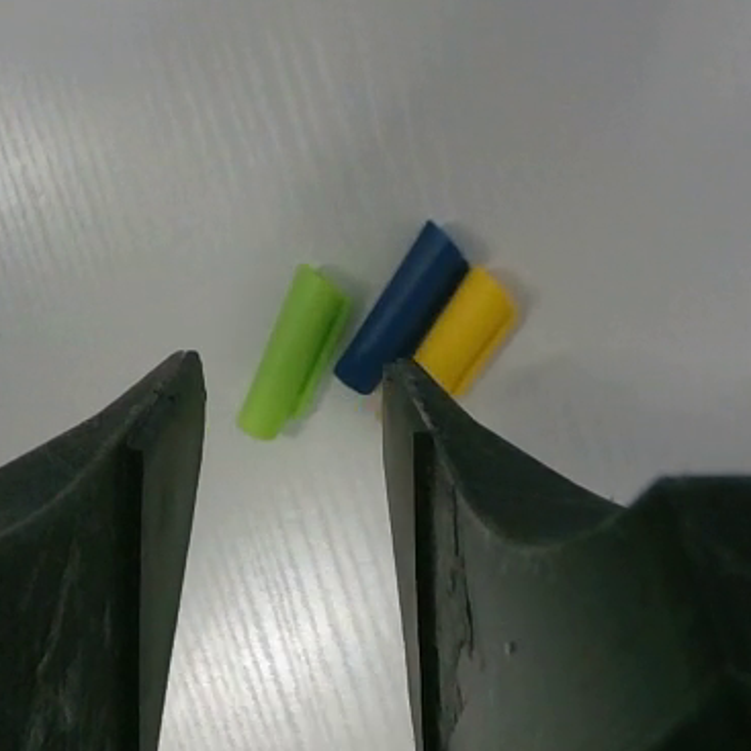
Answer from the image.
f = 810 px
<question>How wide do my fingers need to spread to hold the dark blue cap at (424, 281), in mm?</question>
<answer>13</answer>
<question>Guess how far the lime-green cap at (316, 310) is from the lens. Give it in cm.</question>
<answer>19</answer>
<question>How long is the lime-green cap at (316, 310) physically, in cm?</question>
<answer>4</answer>
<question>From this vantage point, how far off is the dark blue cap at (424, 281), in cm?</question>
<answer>18</answer>
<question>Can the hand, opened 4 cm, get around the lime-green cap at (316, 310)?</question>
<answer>Yep</answer>
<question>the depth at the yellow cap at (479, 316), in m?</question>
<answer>0.18</answer>
